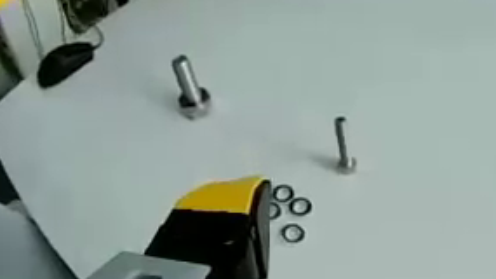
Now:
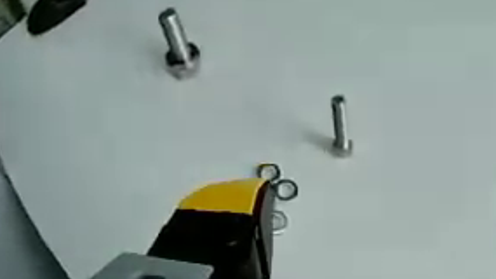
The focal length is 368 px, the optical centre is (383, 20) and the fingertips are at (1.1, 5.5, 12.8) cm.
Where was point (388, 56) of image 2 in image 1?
[381, 83]
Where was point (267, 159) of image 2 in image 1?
[280, 181]
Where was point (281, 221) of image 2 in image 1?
[297, 233]
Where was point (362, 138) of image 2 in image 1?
[365, 158]
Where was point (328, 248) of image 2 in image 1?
[341, 254]
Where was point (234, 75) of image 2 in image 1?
[243, 110]
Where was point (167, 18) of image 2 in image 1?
[180, 64]
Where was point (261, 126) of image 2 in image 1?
[270, 152]
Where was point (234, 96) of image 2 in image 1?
[244, 130]
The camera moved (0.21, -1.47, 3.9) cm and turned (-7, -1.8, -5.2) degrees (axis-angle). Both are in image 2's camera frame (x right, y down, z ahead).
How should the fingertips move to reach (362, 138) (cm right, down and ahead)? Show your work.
Match in image 1: (365, 158)
Lens distortion: small
Corrected for the turn = (365, 158) rotated by (7, 1.8, 5.2) degrees = (367, 107)
Disparity in y = 107 − 138 = -31 px
Pixels from centre = 107 − 20 = 87 px
Depth = (focal length × move down − pixels from centre × move ahead) / disparity = (368 × (-1.47) − 87 × 3.9) / (-31) = (-540.96 − 339.3) / (-31) = -880.26 / (-31) = 28.4 cm
Right of the camera ≈ -1.7 cm
Down from the camera ≈ 9.5 cm
Offset = (right, down, depth) − fingertips = (-1.7, 9.5, 28.4) − (1.1, 5.5, 12.8) = (-2.8, 4.0, 15.6) cm
Between the fingers? no
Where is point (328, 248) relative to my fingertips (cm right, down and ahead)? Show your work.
Match in image 1: (341, 254)
Lens distortion: significant, but it mostly cancels in the depth
Corrected for the turn = (341, 254) rotated by (7, 1.8, 5.2) degrees = (337, 191)
Disparity in y = 191 − 248 = -57 px
Pixels from centre = 191 − 20 = 171 px
Depth = (focal length × move down − pixels from centre × move ahead) / disparity = (368 × (-1.47) − 171 × 3.9) / (-57) = (-540.96 − 666.9) / (-57) = -1207.86 / (-57) = 21.2 cm
Right of the camera ≈ -3.8 cm
Down from the camera ≈ 15.4 cm
Offset = (right, down, depth) − fingertips = (-3.8, 15.4, 21.2) − (1.1, 5.5, 12.8) = (-4.9, 9.9, 8.4) cm
Between the fingers? no
